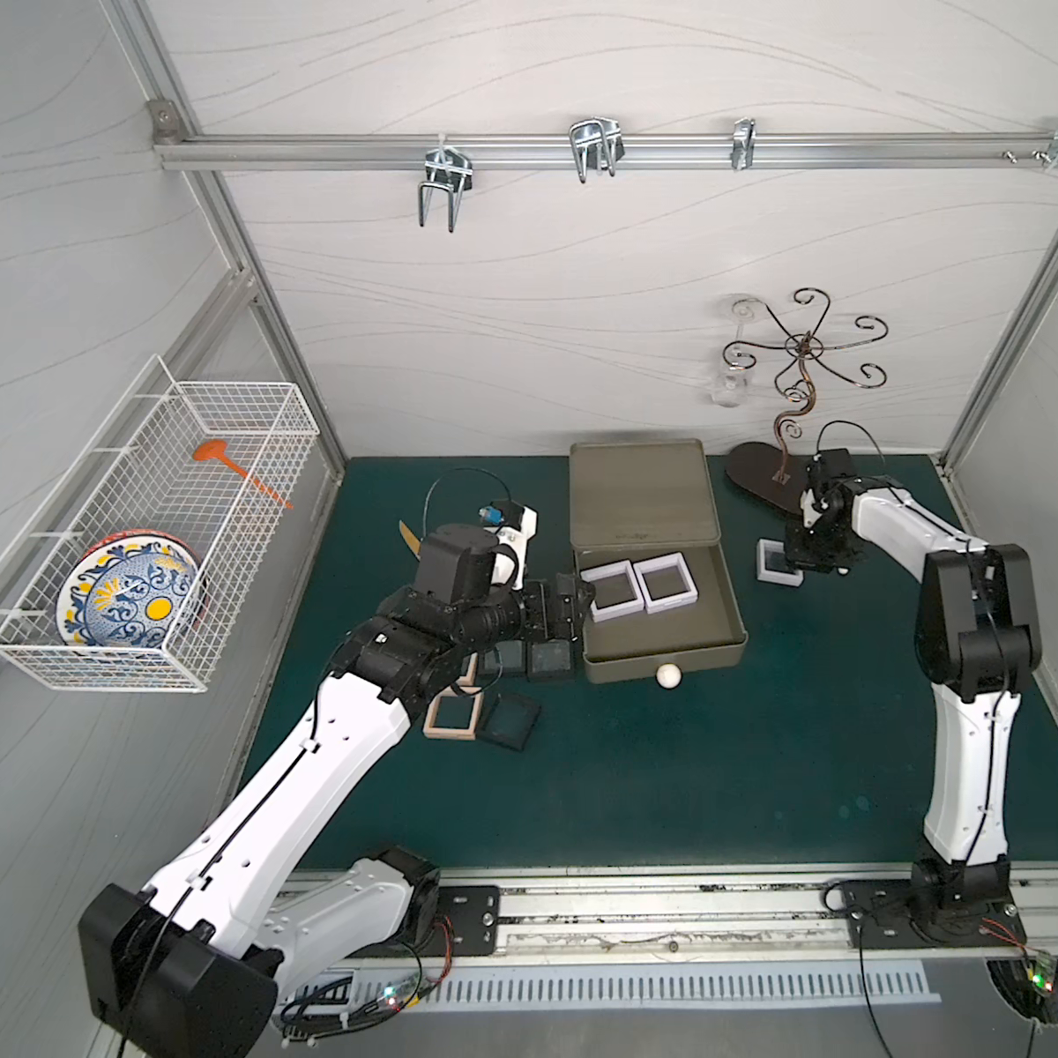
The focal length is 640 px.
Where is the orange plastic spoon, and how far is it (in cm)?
(212, 450), 79.9 cm
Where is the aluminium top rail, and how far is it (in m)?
(171, 152), 0.786 m
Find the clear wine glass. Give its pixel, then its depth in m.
(741, 311), 0.974 m
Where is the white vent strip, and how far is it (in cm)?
(332, 990), 73.1 cm
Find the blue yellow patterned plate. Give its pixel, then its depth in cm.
(126, 587), 63.3 cm
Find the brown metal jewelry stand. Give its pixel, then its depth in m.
(777, 476), 1.187 m
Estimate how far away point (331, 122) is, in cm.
81.7
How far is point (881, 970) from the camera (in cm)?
72.2
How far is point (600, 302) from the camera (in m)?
0.996
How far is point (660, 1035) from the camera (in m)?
0.688
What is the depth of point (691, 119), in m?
0.822
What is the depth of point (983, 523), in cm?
120.2
